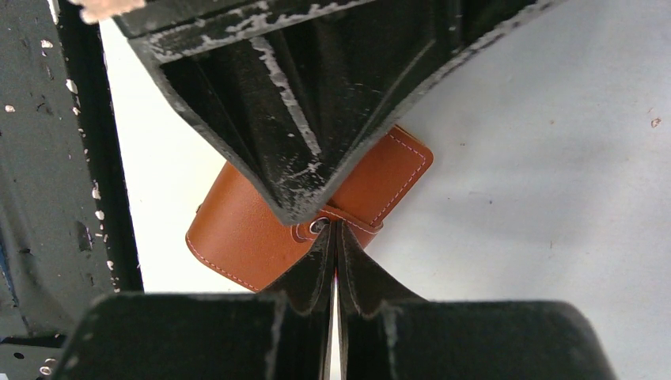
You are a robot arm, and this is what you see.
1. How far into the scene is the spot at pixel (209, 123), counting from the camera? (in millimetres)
80 mm.
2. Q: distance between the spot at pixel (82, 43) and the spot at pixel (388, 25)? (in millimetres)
140 mm.
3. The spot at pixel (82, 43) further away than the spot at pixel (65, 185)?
No.
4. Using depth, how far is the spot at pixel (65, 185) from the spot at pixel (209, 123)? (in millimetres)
143 mm.
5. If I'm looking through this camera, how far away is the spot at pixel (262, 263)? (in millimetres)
159 mm.
